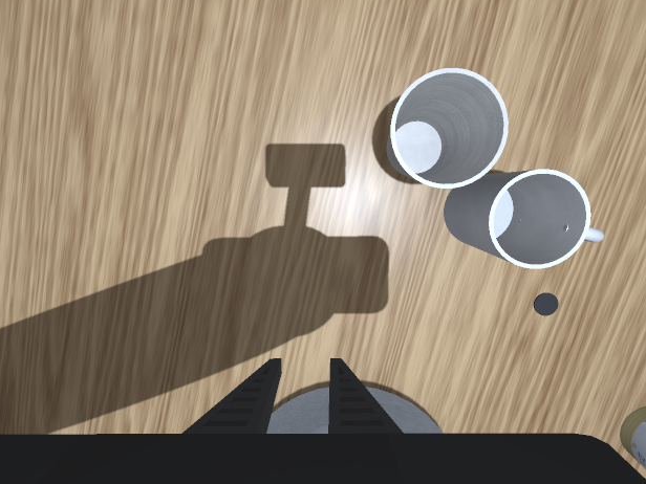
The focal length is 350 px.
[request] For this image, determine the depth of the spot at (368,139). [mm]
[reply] The depth is 341mm.
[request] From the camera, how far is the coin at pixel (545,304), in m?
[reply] Looks like 0.355m.
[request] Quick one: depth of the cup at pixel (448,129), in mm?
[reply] Roughly 312mm from the viewpoint.
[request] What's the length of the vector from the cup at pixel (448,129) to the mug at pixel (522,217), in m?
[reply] Close to 0.106m.
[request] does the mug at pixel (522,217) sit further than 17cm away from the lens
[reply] yes
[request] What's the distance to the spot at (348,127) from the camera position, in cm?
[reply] Around 34.1cm.
